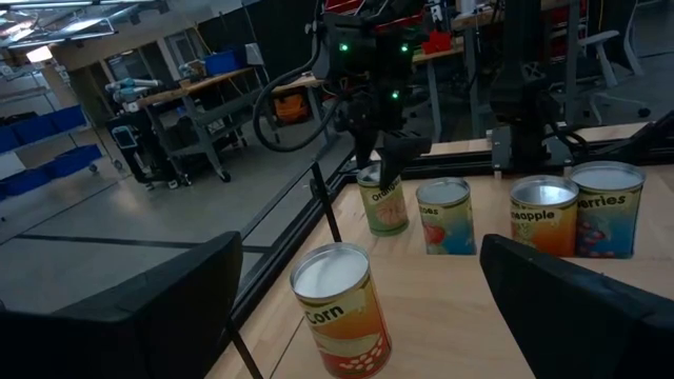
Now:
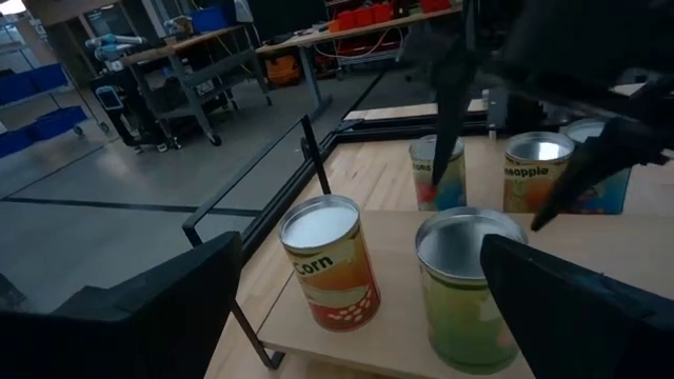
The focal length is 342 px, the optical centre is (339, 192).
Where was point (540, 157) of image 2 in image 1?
[545, 201]
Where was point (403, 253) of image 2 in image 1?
[413, 298]
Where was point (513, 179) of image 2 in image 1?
[519, 222]
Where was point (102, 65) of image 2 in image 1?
[119, 107]
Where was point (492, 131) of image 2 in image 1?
[497, 171]
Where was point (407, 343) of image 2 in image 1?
out of view
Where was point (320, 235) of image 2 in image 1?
[331, 284]
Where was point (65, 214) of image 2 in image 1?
[76, 250]
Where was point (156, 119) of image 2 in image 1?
[168, 156]
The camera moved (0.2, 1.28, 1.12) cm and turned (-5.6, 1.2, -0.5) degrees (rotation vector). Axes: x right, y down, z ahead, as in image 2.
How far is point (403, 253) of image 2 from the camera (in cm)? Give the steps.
Match in image 1: (413, 298)
Lens distortion: small
With the camera's turn undone = (413, 298) rotated by (5.6, -1.2, 0.5) degrees = (403, 263)
Parallax in y = 263 - 253 = 10 px
Pixels from centre = 263 - 192 = 71 px
Depth = (focal length * move down - pixels from centre * move ahead) / parallax = (342 * 1.28 - 71 * 1.12) / 10 = (437.76 - 79.52) / 10 = 358.24 / 10 = 35.8 cm
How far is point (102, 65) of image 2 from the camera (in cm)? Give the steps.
Match in image 1: (119, 107)
Lens distortion: small
With the camera's turn undone = (119, 107) rotated by (5.6, -1.2, 0.5) degrees = (103, 67)
Parallax in y = 67 - 65 = 2 px, too small to triangulate
Depth by eye: about 367.7 cm
